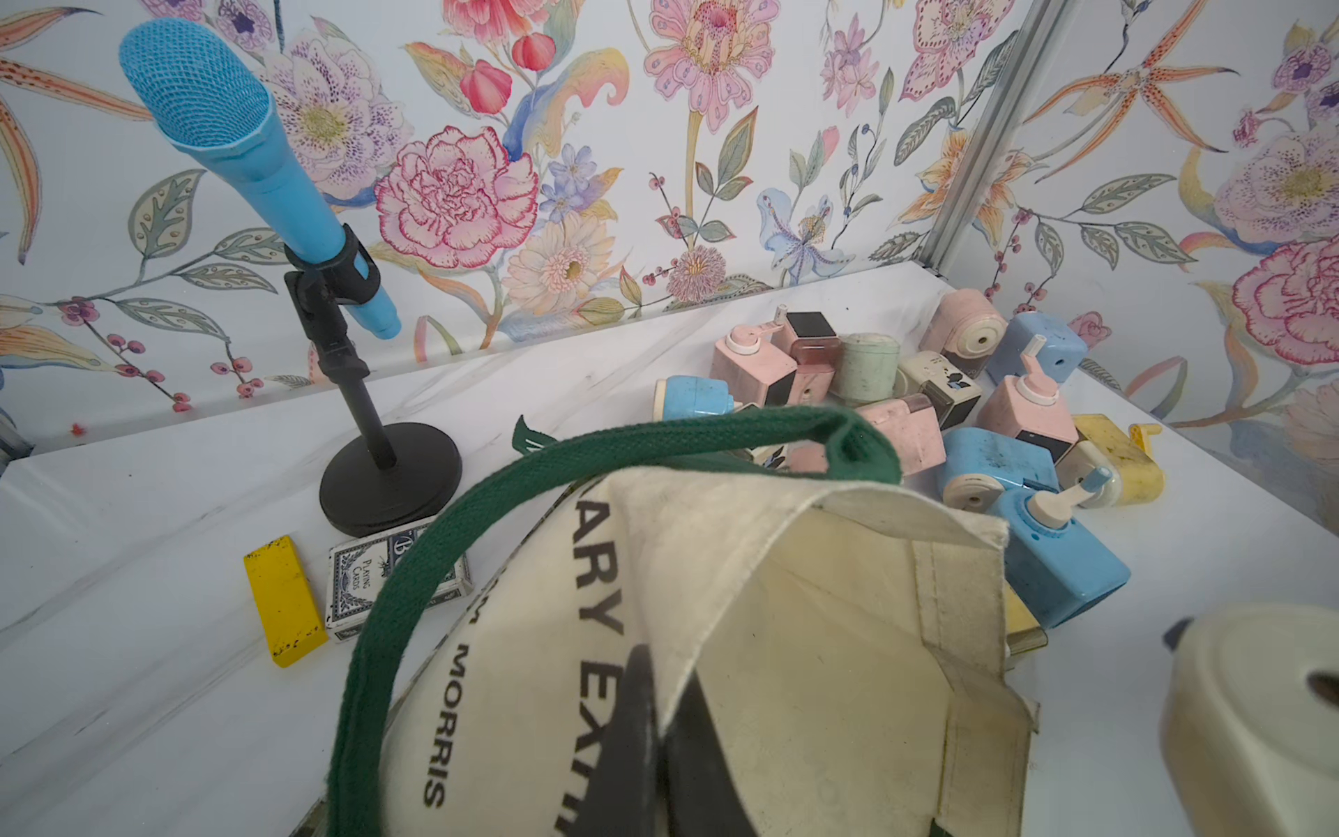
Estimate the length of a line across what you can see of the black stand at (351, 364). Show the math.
True span ≈ 19.0 cm
Opposite edges: (318, 264), (404, 523)
Apparent span = √((404 − 318)² + (523 − 264)²) = 273 px
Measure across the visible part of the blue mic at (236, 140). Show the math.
True span ≈ 4.2 cm
Opposite edges: (207, 168), (275, 106)
Apparent span = √((275 − 207)² + (168 − 106)²) = 92 px
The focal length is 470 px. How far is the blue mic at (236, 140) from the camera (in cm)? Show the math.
Depth = focal length × true span / apparent span = 470 × 4.2 / 92 = 21.5 cm
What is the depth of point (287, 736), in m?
0.287
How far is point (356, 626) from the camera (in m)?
0.319
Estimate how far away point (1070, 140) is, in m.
0.624
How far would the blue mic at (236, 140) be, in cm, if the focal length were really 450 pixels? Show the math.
Depth = focal length × true span / apparent span = 450 × 4.2 / 92 = 20.5 cm
